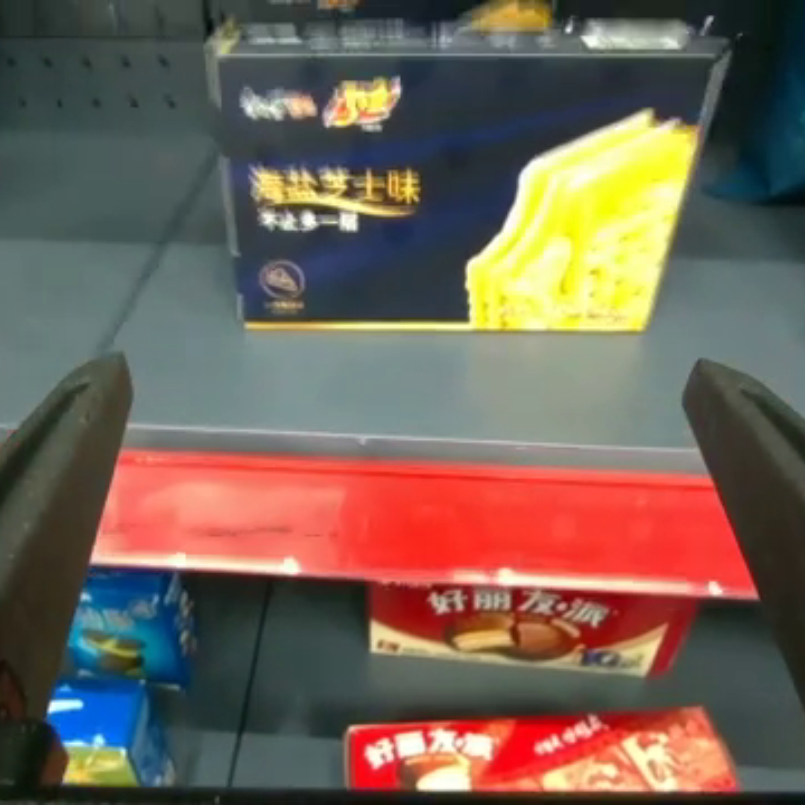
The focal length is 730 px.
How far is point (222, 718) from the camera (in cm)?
60.9
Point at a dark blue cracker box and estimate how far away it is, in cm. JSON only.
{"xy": [457, 159], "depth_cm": 27.1}
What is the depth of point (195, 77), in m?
0.467
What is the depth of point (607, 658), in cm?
62.3
